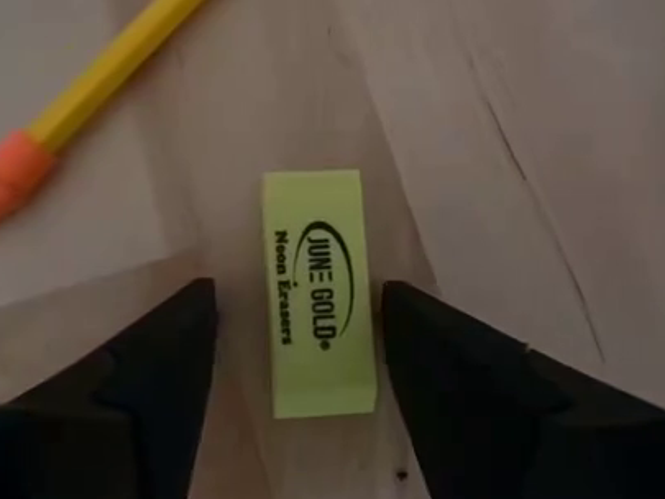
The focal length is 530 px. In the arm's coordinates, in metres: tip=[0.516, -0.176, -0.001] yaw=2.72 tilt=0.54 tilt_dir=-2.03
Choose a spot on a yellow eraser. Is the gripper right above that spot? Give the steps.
Yellow eraser: pixel (316, 294)
Spot straight below the gripper: (307, 310)
Error right in the picture ~ 0.001 m
Error up in the picture ~ 0.004 m
Picture right, in the arm's axes = (cos(yaw), sin(yaw)) = (cos(2.72), sin(2.72)) = (-0.912, 0.409)
Picture up, in the arm's axes = (-sin(yaw), cos(yaw)) = (-0.409, -0.912)
Move = error right * picture right + error up * picture up = 0.001 * (-0.912, 0.409) + 0.004 * (-0.409, -0.912) = (-0.003, -0.003) m
Target = tip + move = (0.516, -0.176) + (-0.003, -0.003) = (0.513, -0.179) m
Length of the move = sqrt((-0.003)**2 + (-0.003)**2) = 0.004 m
Lined up (within 0.02 m)? 0.004 < 0.02, so yes
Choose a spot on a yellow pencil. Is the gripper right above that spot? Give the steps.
Yellow pencil: pixel (140, 51)
Spot straight below the gripper: (307, 310)
Error right in the picture ~ -0.034 m
Error up in the picture ~ 0.051 m
Picture right, in the arm's axes = (cos(yaw), sin(yaw)) = (cos(2.72), sin(2.72)) = (-0.912, 0.409)
Picture up, in the arm's axes = (-sin(yaw), cos(yaw)) = (-0.409, -0.912)
Move = error right * picture right + error up * picture up = -0.034 * (-0.912, 0.409) + 0.051 * (-0.409, -0.912) = (0.010, -0.060) m
Target = tip + move = (0.516, -0.176) + (0.010, -0.060) = (0.526, -0.236) m
Length of the move = sqrt(0.010**2 + (-0.060)**2) = 0.061 m
Lined up (within 0.02 m)? 0.061 >= 0.02, so no
